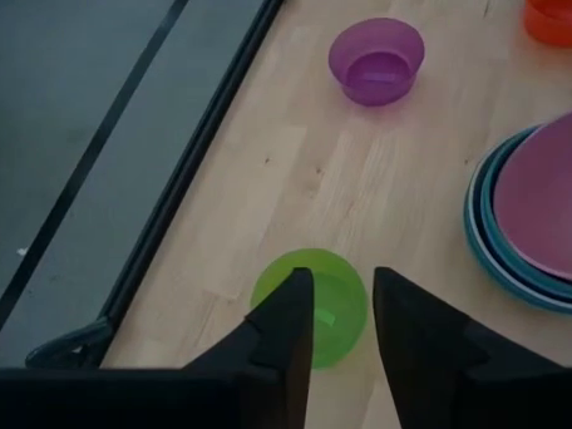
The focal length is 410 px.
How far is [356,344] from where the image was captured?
1.378ft

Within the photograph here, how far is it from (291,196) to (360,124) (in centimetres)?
13.0

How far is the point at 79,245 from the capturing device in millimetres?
1472

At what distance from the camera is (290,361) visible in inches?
2.49

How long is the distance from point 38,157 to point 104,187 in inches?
14.80

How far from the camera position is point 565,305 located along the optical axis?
0.995 ft

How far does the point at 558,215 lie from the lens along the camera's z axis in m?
0.329

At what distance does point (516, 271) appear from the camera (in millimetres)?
314

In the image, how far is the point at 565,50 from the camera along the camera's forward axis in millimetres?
490

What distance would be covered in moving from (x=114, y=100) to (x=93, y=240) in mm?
611

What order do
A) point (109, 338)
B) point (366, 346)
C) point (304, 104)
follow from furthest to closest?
point (304, 104) → point (109, 338) → point (366, 346)

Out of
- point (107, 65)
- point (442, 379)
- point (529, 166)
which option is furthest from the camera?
point (107, 65)

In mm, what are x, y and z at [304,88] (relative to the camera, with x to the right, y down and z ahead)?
(26, -176, 568)

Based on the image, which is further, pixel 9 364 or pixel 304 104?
pixel 9 364

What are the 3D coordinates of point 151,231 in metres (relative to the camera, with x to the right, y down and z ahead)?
(-0.168, 0.021, 0.520)

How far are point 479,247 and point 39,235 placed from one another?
1.599 metres

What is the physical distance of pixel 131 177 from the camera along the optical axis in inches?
60.55

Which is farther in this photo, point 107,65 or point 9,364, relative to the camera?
point 107,65

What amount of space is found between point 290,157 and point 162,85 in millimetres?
1336

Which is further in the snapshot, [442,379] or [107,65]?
[107,65]

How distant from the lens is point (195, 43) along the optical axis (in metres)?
1.735

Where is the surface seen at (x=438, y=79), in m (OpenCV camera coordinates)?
(0.200, -0.177, 0.520)

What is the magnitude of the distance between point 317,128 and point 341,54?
104 millimetres
